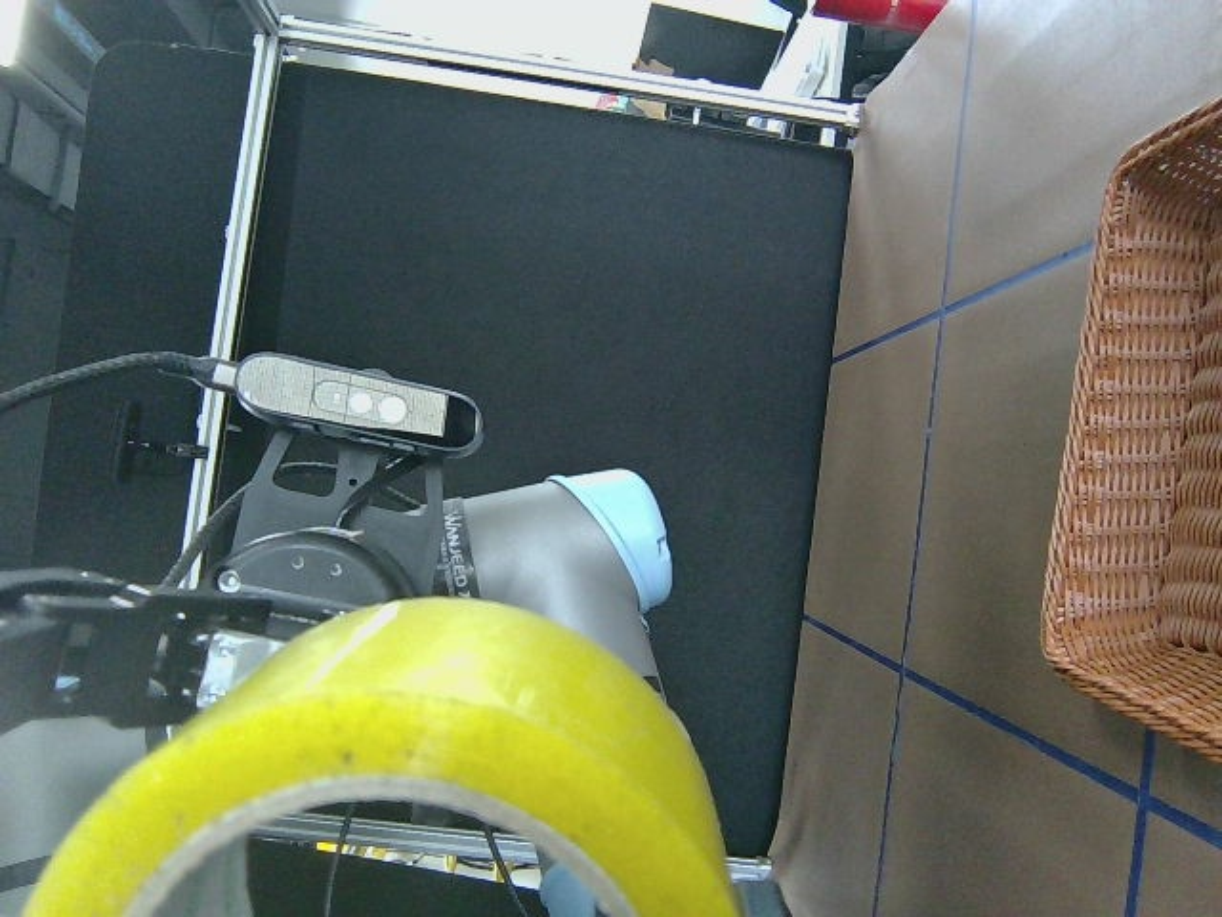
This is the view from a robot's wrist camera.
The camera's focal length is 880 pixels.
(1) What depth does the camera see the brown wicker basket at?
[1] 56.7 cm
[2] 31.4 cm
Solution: 1
